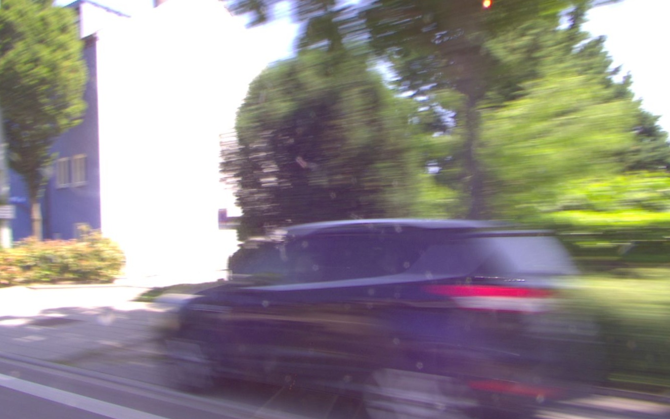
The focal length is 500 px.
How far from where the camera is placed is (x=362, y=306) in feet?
13.0

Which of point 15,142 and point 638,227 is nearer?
point 638,227

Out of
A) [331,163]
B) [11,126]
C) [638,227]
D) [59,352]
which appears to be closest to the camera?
[59,352]

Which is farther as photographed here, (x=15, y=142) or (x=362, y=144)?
(x=15, y=142)

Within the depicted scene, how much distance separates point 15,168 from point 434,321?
19.9m

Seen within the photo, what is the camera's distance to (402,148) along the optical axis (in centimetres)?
1317

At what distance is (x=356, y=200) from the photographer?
13022 mm

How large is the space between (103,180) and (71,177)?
7.71 feet

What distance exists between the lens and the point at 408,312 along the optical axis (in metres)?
3.79

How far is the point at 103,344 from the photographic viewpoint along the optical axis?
771 centimetres

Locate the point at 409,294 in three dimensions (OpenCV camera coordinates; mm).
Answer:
(563, 620, 3698)

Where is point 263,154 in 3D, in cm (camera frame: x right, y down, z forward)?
(-168, -125, 1193)

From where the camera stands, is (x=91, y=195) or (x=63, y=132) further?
(x=91, y=195)

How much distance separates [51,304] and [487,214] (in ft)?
36.0

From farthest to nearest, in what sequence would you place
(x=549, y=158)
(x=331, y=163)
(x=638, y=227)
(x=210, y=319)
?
(x=331, y=163), (x=549, y=158), (x=638, y=227), (x=210, y=319)

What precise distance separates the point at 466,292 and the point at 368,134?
341 inches

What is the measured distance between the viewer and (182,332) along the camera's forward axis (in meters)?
5.15

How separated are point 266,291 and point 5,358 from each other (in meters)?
4.98

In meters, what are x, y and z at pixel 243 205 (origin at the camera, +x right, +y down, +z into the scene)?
(-2.35, -0.09, 13.01)

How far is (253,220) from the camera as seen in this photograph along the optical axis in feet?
44.0

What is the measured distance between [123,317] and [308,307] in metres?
7.19

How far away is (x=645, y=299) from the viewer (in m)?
5.30

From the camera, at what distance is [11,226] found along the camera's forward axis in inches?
836
